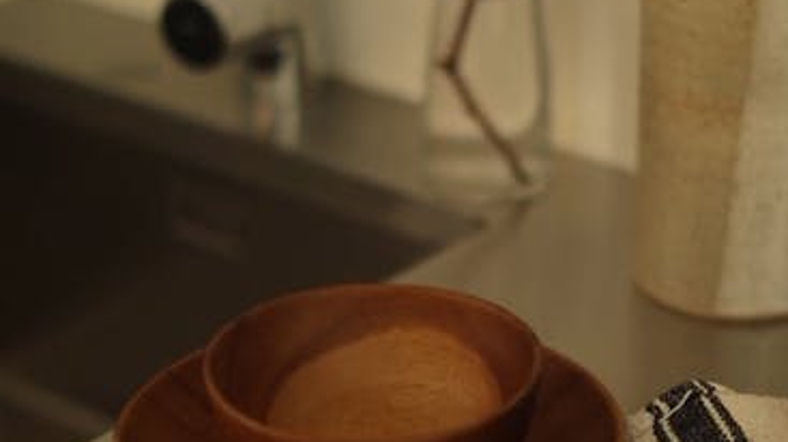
The straight-line distance between the glass vase located at [488, 46] and the small wooden bowl located at [374, 404] is 0.35 metres.
Looking at the glass vase and the small wooden bowl located at [374, 404], what sits nearer the lens is the small wooden bowl.
Seen from the camera, the point at [69, 202] lies further off than the white ceramic pitcher located at [754, 91] by about 0.40 metres.
